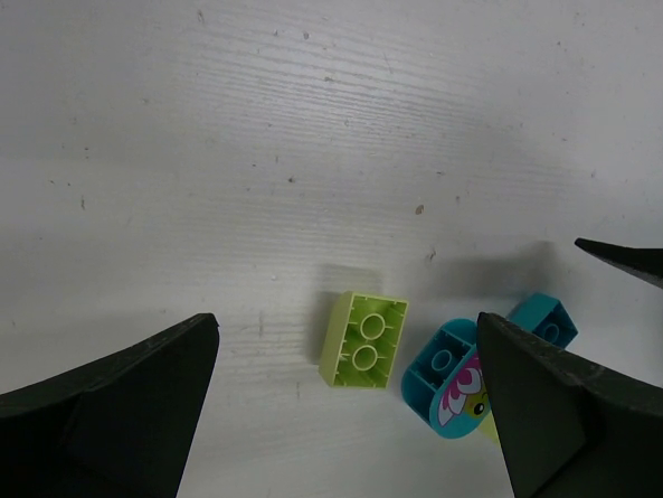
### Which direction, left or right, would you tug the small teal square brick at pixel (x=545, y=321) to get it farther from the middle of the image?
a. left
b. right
b. right

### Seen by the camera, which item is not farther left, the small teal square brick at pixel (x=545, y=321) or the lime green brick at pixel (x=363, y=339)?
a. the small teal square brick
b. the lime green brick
a. the small teal square brick

